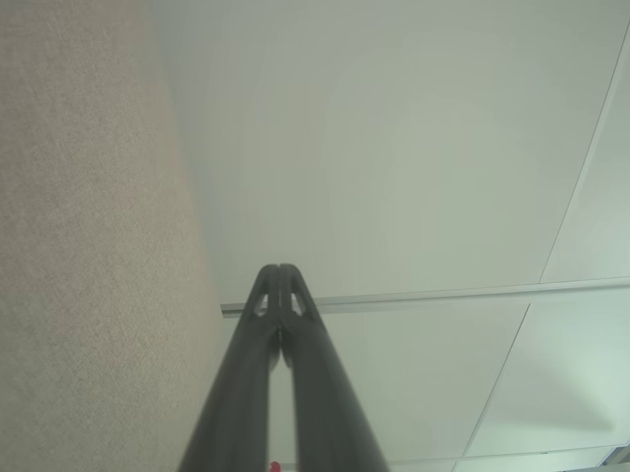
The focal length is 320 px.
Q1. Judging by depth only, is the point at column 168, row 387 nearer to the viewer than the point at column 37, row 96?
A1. nope

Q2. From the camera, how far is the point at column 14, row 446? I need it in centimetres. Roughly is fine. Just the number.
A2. 14

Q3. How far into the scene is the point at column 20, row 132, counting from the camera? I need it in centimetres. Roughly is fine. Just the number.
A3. 16

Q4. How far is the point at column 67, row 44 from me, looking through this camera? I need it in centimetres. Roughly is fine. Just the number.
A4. 20

